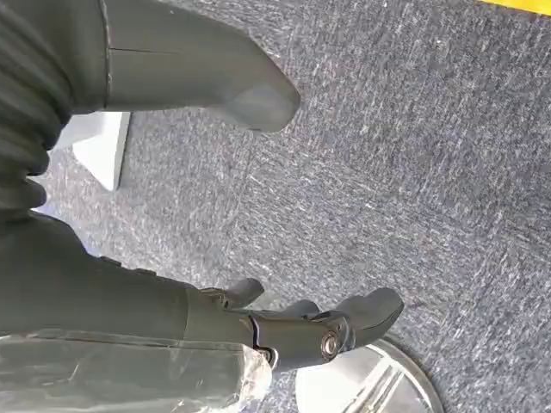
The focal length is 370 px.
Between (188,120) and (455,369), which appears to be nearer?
(455,369)

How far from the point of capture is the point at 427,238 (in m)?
0.528

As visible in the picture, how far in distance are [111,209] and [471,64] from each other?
81.7cm

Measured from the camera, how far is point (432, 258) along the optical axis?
52.8 centimetres

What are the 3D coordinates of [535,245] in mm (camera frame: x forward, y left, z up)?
(450, -333, -50)

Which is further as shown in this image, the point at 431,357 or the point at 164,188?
the point at 164,188

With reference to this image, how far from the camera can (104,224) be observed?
0.949 m

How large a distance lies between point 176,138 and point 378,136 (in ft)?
1.383

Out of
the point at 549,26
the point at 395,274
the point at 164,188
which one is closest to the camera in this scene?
the point at 549,26

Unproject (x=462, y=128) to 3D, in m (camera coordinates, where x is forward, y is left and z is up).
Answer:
(0.478, -0.249, 0.104)

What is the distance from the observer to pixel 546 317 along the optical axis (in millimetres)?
457

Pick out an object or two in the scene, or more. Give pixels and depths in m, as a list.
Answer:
- carpet (496,172): 0.463 m

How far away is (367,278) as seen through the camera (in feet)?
1.942

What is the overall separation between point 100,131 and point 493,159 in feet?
2.534

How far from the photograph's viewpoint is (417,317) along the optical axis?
556 millimetres

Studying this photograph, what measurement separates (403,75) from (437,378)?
458 millimetres

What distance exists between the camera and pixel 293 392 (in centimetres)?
73.5

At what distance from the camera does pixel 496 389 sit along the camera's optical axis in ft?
1.667
